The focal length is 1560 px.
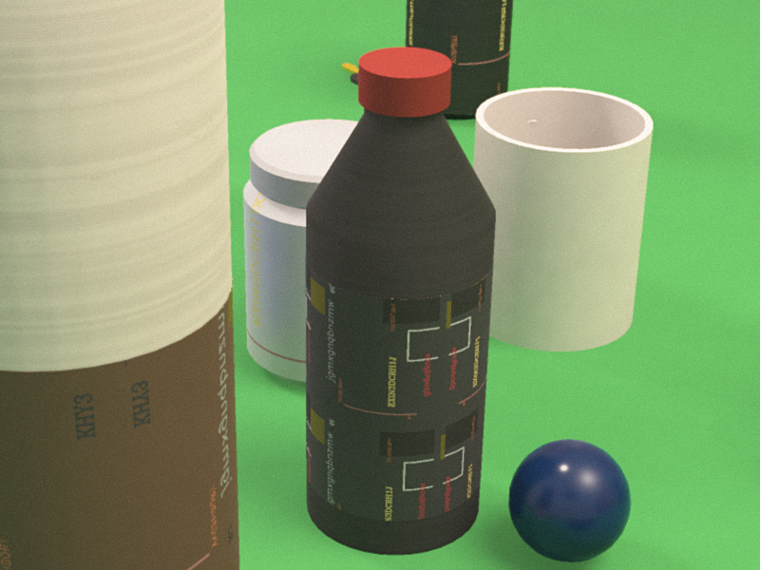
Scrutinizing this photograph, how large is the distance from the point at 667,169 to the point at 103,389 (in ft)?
1.832

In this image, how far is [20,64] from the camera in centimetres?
32.6

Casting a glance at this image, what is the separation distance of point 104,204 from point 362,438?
8.19 inches

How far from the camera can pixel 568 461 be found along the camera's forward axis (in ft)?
1.752

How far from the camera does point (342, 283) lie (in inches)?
20.12

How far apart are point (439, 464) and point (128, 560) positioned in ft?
0.564

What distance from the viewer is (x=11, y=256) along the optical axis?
1.135 ft

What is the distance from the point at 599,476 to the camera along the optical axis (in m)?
0.532

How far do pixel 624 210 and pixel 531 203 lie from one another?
0.041 m

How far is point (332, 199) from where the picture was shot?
0.511m

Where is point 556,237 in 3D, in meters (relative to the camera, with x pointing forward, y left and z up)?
(0.660, -0.074, 0.020)

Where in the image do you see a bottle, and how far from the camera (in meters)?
[397, 318], 0.510 meters

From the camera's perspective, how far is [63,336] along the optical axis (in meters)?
0.356

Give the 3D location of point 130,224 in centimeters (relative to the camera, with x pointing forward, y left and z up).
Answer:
(35.1, 5.6, 1.4)

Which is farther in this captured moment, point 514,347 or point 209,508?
point 514,347

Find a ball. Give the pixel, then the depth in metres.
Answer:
[569, 501], 0.528 metres

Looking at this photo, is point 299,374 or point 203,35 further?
point 299,374

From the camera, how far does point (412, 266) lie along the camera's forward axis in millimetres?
501

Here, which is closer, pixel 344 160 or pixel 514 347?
pixel 344 160
